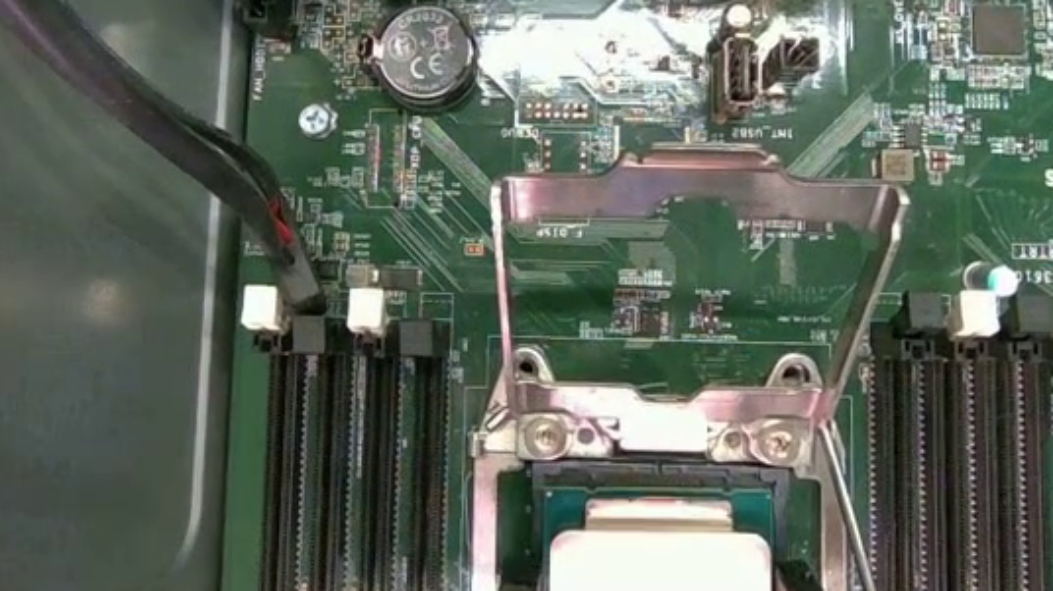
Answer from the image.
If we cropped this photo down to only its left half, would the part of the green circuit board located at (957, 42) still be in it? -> no
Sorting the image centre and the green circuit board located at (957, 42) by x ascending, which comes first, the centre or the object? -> the centre
